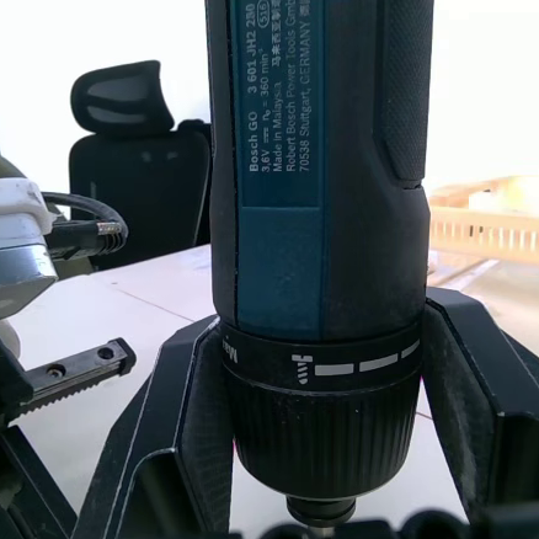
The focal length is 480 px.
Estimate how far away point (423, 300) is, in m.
0.082
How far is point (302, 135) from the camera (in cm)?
6.7
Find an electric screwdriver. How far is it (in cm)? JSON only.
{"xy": [323, 80], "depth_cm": 6.4}
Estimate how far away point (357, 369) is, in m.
0.076
